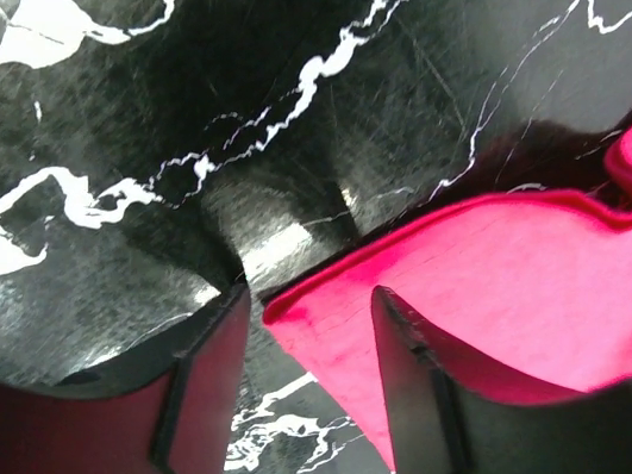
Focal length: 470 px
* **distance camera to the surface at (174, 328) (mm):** 102
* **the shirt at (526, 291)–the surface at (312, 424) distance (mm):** 109
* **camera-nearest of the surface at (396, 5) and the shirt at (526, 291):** surface at (396, 5)
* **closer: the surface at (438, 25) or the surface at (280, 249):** surface at (438, 25)
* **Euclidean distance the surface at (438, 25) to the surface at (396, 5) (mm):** 13
